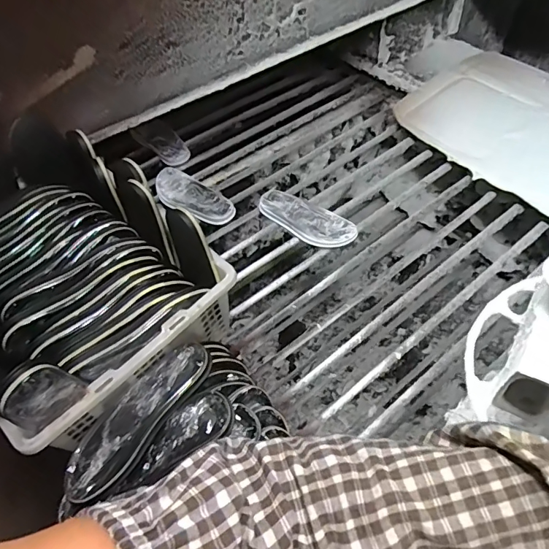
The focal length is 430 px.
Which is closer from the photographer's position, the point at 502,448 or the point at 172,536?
the point at 172,536

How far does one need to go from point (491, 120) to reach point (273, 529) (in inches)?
44.53

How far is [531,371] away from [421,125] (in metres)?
0.890

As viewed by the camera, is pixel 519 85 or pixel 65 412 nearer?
pixel 65 412

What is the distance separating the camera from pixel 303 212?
3.168ft

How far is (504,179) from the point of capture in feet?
3.261

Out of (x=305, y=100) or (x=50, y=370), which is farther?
(x=305, y=100)

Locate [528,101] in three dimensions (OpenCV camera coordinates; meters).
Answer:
(0.652, -0.443, 1.107)

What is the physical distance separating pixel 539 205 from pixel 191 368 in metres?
0.825

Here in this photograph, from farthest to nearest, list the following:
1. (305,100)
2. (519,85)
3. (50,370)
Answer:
(305,100) > (519,85) > (50,370)

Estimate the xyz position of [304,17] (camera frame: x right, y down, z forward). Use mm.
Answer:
(70, -606, 1020)

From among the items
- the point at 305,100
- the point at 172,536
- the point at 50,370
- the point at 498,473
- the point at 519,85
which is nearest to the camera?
the point at 172,536

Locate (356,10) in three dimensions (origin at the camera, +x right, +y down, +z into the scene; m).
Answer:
(0.211, -0.679, 1.111)

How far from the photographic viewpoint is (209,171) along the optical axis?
45.02 inches

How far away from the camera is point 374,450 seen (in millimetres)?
290

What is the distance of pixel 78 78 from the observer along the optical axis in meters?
0.817

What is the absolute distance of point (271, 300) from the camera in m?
1.471

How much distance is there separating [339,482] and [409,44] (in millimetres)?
1373

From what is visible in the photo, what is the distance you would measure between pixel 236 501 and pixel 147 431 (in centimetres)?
33.6

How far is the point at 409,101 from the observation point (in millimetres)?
1159

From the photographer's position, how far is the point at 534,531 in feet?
0.811

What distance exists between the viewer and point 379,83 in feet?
4.440

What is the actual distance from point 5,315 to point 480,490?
0.593 meters
